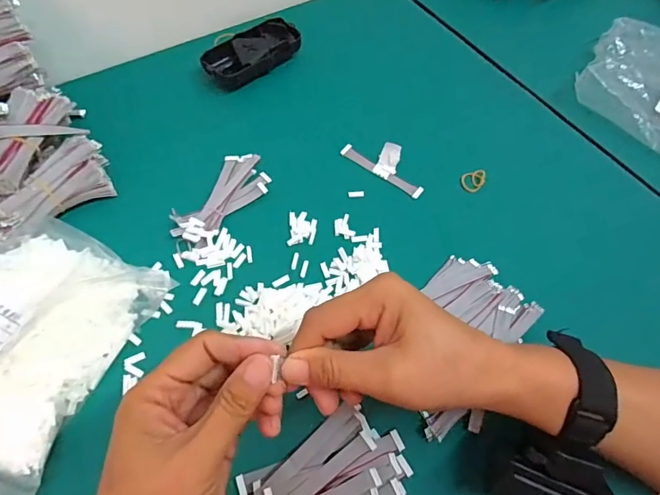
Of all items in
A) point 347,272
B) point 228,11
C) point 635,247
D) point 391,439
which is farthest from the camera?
point 228,11

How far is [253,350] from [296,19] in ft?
1.527

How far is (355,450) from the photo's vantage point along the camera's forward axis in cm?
29.1

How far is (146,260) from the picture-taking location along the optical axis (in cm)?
36.9

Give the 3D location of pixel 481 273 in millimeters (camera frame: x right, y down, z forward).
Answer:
(122, 20, 342)

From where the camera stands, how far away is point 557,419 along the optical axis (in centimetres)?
23.8

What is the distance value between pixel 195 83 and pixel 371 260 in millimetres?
315

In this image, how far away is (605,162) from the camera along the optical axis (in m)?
0.422

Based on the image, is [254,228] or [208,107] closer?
[254,228]

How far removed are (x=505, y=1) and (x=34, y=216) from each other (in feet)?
1.983

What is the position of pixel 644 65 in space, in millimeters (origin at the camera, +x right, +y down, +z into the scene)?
(357, -206, 453)

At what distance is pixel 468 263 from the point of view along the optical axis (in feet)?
1.159

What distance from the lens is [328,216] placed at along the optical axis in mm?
387

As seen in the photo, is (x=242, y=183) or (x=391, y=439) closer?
(x=391, y=439)

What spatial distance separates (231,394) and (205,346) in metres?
0.030

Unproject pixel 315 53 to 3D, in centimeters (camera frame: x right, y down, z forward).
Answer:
(-1.6, -23.9, 52.5)

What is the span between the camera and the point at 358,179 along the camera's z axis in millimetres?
407

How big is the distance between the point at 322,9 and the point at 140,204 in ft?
1.131

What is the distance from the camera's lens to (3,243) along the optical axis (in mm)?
366

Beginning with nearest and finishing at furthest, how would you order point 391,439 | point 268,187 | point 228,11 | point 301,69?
point 391,439
point 268,187
point 301,69
point 228,11

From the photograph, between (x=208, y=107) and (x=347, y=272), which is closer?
(x=347, y=272)

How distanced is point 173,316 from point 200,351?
119 millimetres

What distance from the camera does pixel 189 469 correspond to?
0.207 meters
